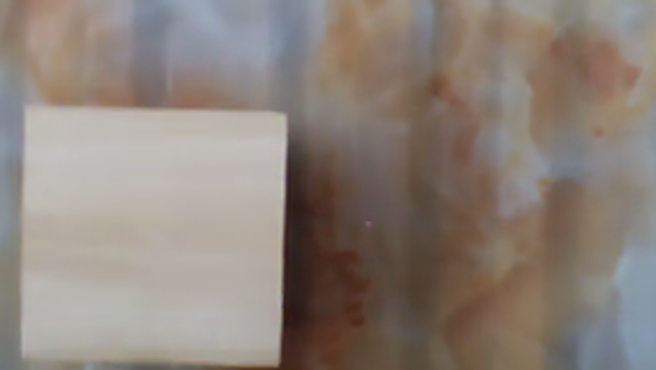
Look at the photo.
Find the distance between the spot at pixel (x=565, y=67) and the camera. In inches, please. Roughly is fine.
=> Roughly 12 in from the viewpoint.
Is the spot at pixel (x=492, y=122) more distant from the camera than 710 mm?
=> no
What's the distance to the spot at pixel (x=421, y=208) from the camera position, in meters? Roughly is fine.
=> Maybe 0.30 m.
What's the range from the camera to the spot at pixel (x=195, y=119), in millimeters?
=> The depth is 235 mm.
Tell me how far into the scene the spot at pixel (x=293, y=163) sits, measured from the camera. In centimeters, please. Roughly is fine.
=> 29 cm.
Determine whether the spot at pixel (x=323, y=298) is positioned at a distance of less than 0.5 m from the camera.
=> yes
